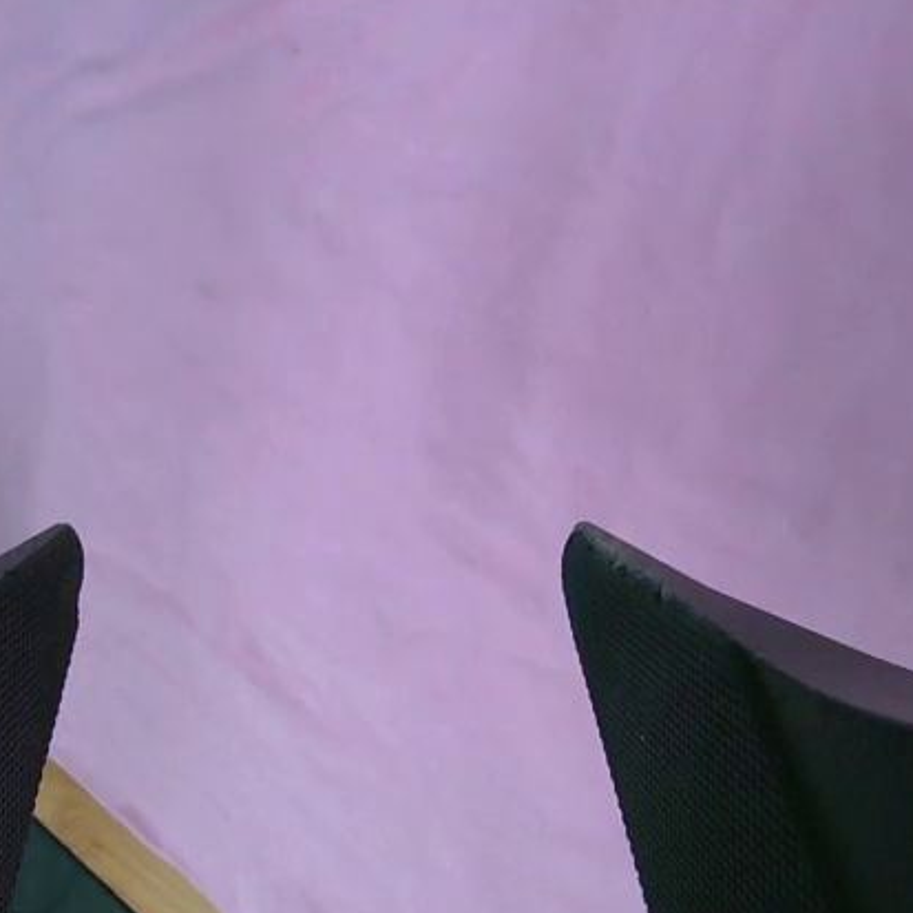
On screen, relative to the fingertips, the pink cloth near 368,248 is higher.
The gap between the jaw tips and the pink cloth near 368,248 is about 7.1 in.
